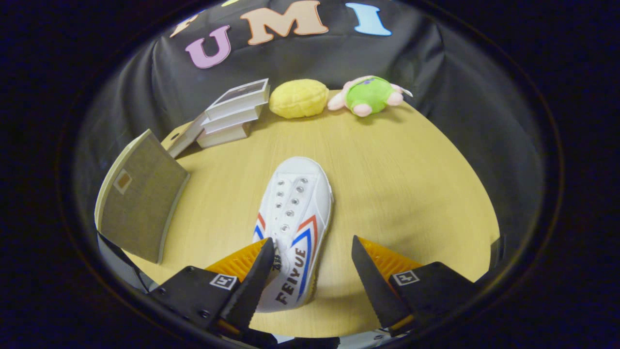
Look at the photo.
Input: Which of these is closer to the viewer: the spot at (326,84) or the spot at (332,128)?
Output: the spot at (332,128)
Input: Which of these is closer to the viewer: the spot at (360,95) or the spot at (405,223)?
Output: the spot at (405,223)
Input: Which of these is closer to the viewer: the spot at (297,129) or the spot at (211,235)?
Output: the spot at (211,235)
